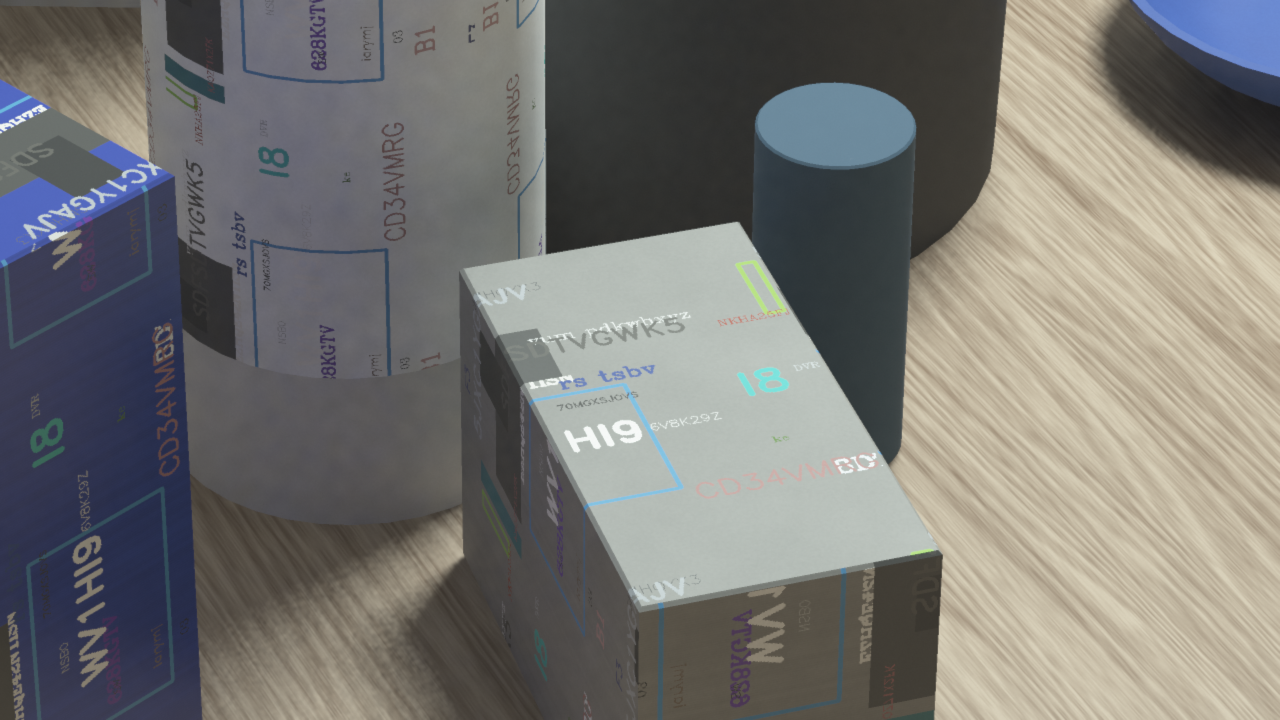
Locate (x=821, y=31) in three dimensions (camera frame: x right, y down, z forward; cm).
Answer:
(4.2, -7.5, 118.4)

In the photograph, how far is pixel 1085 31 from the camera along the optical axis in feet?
4.369

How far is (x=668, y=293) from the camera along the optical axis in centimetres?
109.4

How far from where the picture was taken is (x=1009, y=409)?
1.193 metres

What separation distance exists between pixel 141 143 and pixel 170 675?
0.278 meters

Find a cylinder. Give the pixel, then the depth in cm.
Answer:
(842, 235), 113.0 cm

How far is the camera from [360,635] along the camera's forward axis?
1.121 metres

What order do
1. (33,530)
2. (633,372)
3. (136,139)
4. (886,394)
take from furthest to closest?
1. (136,139)
2. (886,394)
3. (633,372)
4. (33,530)

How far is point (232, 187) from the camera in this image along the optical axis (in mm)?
1110

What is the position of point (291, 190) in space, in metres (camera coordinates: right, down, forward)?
(-0.075, -0.036, 1.104)

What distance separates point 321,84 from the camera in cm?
108.8

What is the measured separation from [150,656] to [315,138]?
13.0 cm

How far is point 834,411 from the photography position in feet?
3.473

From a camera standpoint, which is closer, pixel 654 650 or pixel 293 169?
pixel 654 650

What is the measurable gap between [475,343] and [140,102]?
0.750 ft

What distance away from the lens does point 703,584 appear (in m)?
1.010

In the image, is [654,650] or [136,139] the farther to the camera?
[136,139]
